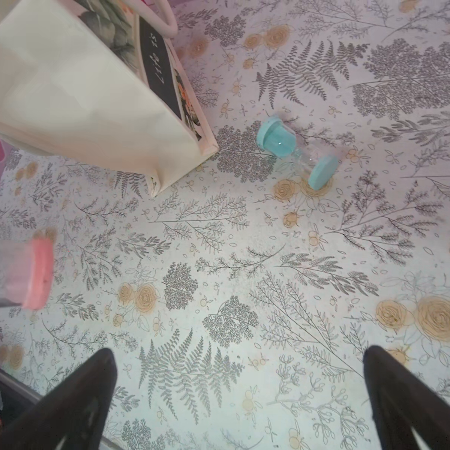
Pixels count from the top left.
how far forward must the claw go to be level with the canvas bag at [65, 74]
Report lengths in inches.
Measured along the approach axis, the fingertips are short of the canvas bag at [65, 74] by 7.4 in.
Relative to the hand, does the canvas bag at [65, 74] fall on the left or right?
To line up with the canvas bag at [65, 74], the gripper must shift left.
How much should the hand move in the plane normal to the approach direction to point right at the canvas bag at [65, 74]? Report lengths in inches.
Aligning the claw with the canvas bag at [65, 74] in the gripper frame takes 6.0 in to the left and 3.8 in up.
